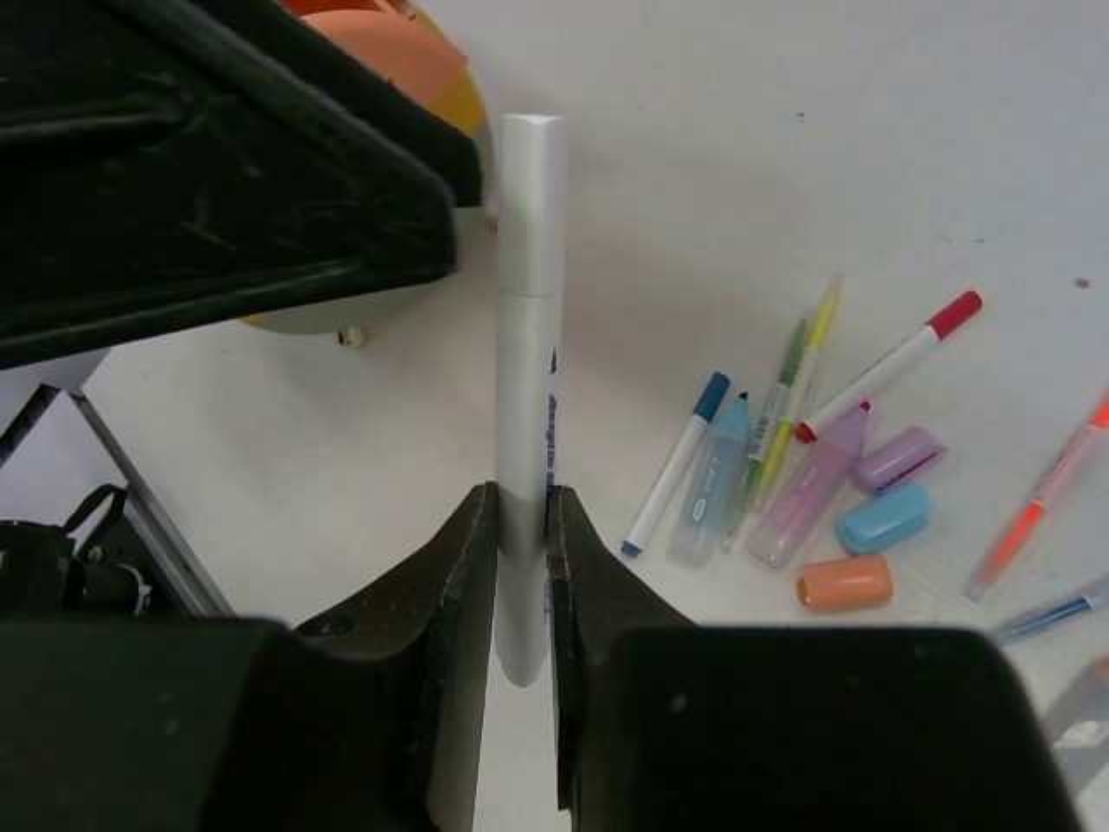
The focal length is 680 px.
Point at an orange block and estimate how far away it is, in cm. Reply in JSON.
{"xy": [846, 583], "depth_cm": 33.5}
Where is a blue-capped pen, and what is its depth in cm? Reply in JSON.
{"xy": [676, 465], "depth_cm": 40.4}
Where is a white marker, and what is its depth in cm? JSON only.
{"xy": [525, 312], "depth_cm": 12.3}
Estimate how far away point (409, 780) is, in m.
0.065
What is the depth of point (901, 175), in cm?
41.9
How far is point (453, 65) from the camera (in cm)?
34.8
